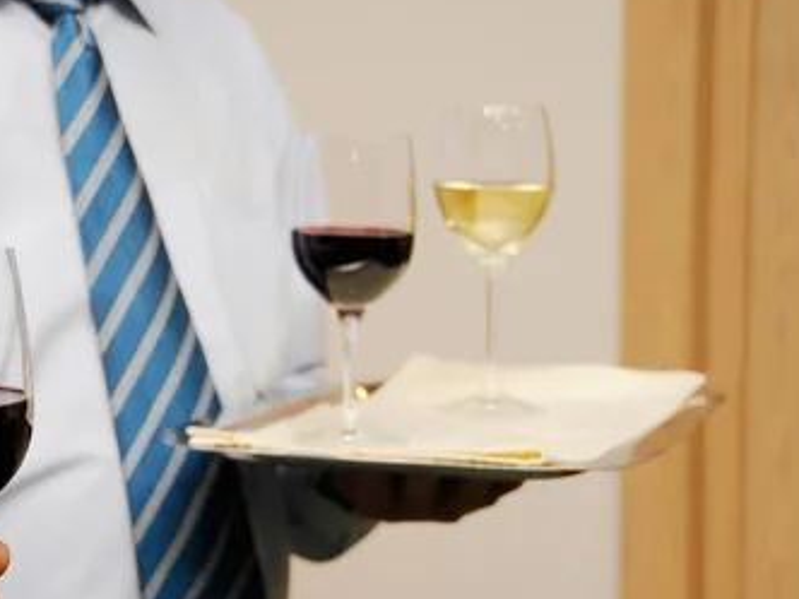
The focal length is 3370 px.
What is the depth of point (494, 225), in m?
1.975
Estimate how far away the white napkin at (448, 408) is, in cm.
183.4
